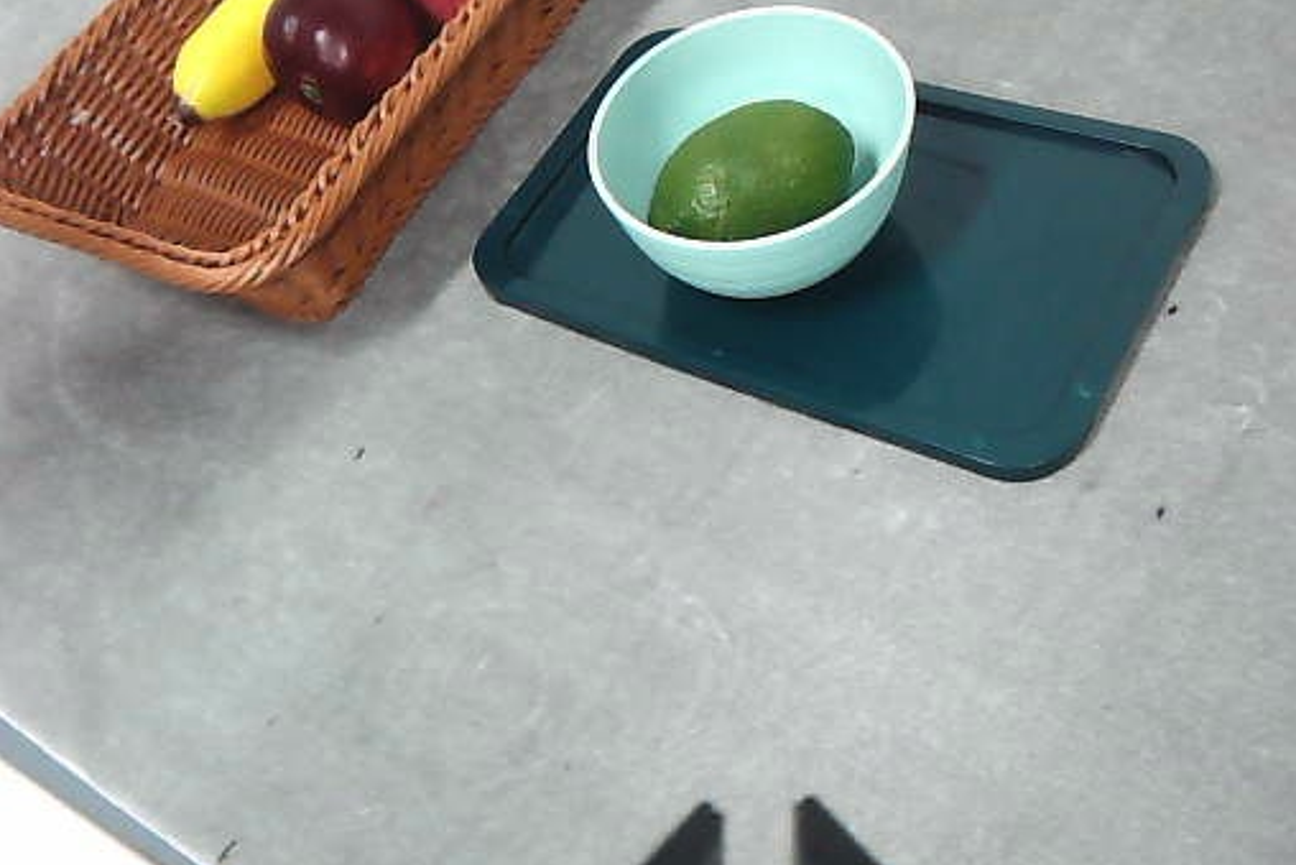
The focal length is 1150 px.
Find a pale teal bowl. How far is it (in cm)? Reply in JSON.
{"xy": [820, 57], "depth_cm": 44.3}
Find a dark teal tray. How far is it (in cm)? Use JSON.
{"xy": [973, 343], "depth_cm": 42.2}
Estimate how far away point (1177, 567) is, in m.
0.370
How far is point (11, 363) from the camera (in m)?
0.518
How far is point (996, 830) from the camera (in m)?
0.341
